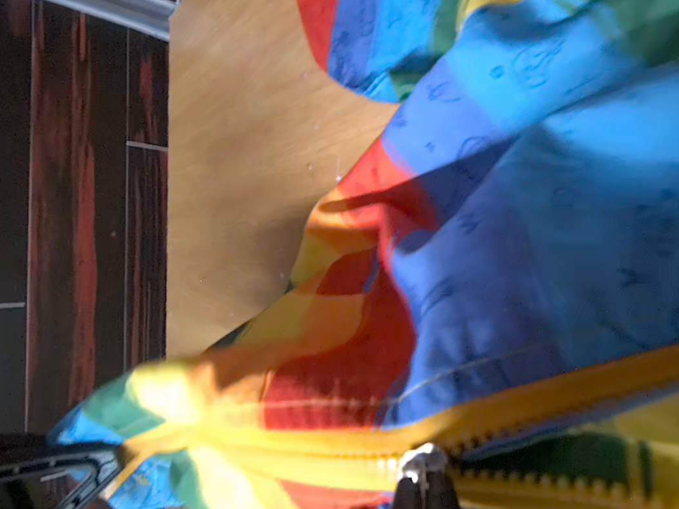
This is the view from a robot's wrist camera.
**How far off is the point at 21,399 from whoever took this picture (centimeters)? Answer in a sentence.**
The distance between the lens and the point at 21,399 is 68.4 centimeters.

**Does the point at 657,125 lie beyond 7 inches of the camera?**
No.

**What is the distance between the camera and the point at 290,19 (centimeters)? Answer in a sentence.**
The point at 290,19 sits 40.0 centimeters from the camera.

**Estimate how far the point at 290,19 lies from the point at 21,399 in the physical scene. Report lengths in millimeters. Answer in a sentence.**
The point at 21,399 and the point at 290,19 are 608 millimeters apart.

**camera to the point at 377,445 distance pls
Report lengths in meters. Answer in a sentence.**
Along the camera's viewing axis, the point at 377,445 is 0.113 meters out.

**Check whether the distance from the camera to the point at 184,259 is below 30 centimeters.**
No.

